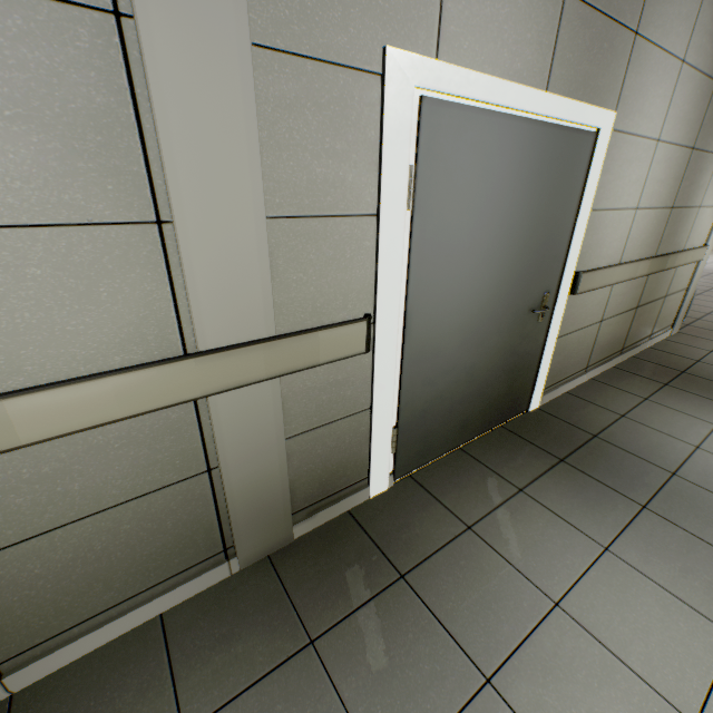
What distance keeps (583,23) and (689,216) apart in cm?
299

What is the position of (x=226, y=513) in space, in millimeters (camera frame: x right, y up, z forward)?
(-592, -713, 1625)

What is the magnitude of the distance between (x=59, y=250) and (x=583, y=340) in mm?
3707

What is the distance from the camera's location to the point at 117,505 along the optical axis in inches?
52.1

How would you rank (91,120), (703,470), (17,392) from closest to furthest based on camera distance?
(91,120)
(17,392)
(703,470)

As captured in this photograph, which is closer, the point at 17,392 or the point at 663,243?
the point at 17,392

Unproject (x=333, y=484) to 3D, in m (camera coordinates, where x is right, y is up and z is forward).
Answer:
(-0.13, -0.71, 1.99)

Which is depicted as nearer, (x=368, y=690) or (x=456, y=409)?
(x=368, y=690)

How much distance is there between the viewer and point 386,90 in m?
1.34

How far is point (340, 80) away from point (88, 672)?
7.93 feet

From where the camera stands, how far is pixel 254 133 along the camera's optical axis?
1134 mm

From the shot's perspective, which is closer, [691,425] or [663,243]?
[691,425]

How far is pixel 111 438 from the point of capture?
48.4 inches

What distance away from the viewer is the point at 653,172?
2.90m

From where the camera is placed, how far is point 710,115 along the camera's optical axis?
10.3 ft

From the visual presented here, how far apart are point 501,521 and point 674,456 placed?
62.5 inches

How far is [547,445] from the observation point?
2688 mm

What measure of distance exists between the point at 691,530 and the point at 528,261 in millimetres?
1798

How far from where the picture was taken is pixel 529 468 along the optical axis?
246 centimetres

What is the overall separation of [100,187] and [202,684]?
176cm

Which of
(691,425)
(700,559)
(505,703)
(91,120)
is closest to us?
(91,120)

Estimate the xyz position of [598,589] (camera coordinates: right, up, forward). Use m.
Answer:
(1.16, -1.12, 1.70)

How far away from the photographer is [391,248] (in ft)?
5.31
